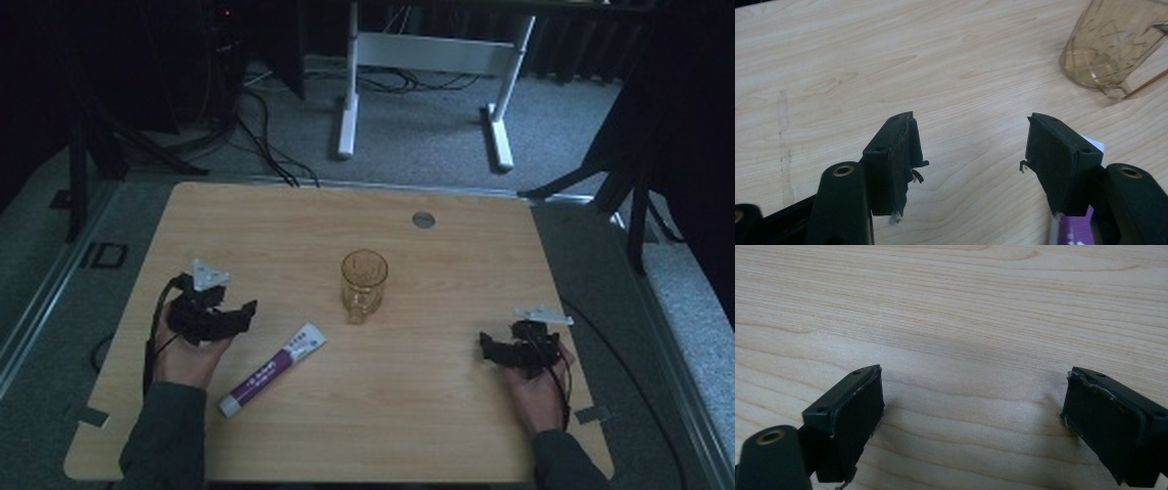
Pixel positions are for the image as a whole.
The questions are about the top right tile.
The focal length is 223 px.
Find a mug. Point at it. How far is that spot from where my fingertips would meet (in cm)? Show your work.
Where the fingertips would meet: pixel (971, 126), depth ~ 11.2 cm
Mug: pixel (1115, 46), depth ~ 20.2 cm
Forward = object depth - fingertip depth = 20.2 - 11.2 = 9.0 cm
Right of the fingertips ~ 14.1 cm
Down from the fingertips ~ -7.2 cm
Straight-line distance = sqrt(forward**2 + right**2 + down**2) = sqrt(9.0**2 + 14.1**2 + (-7.2)**2) = 18.2 cm
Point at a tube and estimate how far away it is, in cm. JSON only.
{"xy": [1076, 232], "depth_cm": 15.2}
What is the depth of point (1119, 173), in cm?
6.5
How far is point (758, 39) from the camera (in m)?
0.290
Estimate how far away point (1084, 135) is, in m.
0.217
